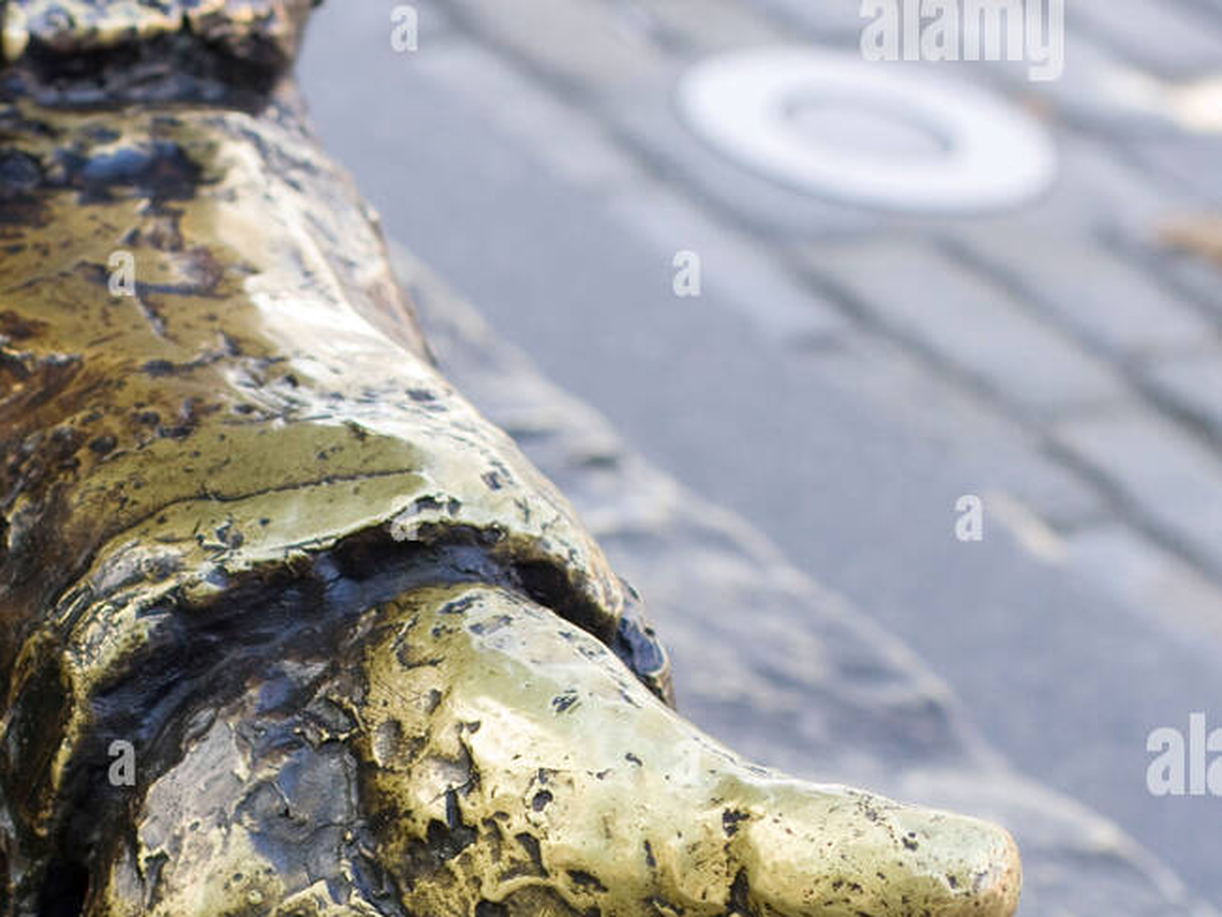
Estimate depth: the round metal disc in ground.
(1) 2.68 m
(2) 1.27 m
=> 1
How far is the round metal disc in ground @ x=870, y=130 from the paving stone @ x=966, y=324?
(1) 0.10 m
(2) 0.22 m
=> 2
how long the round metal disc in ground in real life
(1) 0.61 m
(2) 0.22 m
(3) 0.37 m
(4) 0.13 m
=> 2
